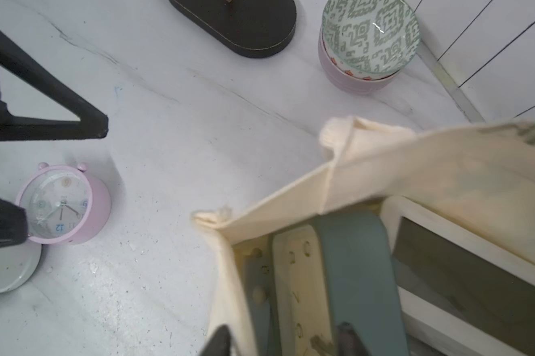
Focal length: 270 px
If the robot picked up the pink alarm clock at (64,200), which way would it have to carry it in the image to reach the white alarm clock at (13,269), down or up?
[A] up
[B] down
B
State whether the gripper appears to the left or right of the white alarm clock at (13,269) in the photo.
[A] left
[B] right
B
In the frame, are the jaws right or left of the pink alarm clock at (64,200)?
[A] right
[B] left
A
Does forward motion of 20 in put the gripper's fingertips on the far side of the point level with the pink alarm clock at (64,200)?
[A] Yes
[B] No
A
